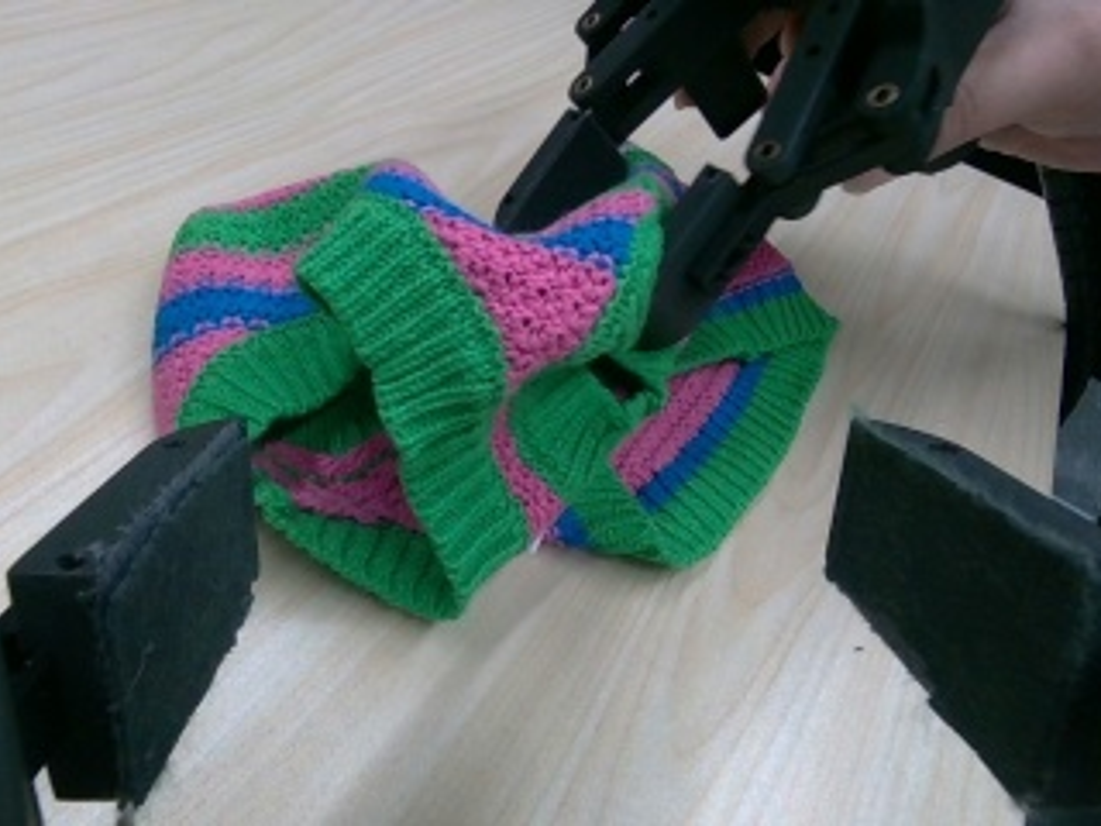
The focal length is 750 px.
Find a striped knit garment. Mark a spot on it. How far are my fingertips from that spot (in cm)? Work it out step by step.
Where the fingertips would meet: at (546, 456), depth ≈ 11.2 cm
Striped knit garment: at (411, 339), depth ≈ 13.3 cm
Forward = object depth - fingertip depth = 13.3 - 11.2 = 2.1 cm
Right of the fingertips ≈ -2.2 cm
Down from the fingertips ≈ -2.0 cm
Straight-line distance = sqrt(forward^2 + right^2 + down^2) = sqrt(2.1^2 + (-2.2)^2 + (-2.0)^2) = 3.6 cm
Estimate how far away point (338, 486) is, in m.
0.161
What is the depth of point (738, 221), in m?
0.158
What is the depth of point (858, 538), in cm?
9.2
